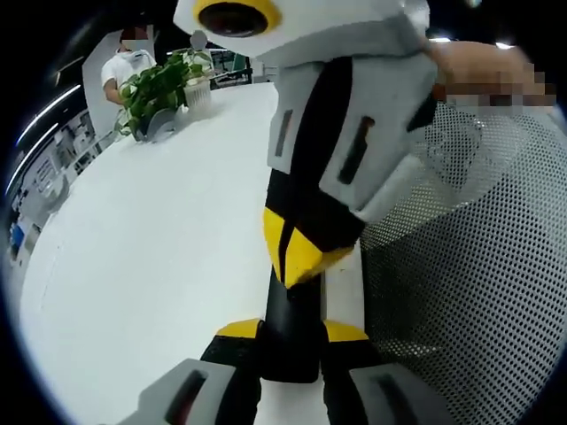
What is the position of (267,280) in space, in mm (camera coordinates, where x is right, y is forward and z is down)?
(-22, 149, 43)

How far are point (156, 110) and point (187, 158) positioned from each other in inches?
12.30

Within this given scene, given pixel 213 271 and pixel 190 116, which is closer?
pixel 213 271

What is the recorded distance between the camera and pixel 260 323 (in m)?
0.097

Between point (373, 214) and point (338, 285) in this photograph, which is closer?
point (373, 214)

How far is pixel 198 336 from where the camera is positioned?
11.4 cm

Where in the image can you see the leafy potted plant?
(159, 89)

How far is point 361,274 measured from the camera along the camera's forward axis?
0.498 feet

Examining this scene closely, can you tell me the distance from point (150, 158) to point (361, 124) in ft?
1.518

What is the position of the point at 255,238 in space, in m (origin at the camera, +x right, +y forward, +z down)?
(-0.036, 0.176, 0.010)

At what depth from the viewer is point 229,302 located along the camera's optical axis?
0.135 meters

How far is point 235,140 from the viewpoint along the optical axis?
0.328 metres

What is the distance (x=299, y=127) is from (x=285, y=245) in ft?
0.205

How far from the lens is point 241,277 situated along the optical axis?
150 mm

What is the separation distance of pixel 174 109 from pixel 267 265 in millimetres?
562

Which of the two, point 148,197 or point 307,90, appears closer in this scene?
point 307,90

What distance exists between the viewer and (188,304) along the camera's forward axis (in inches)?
5.16

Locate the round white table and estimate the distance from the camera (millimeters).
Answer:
[159,239], 173 millimeters

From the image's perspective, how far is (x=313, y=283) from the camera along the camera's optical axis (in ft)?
0.408
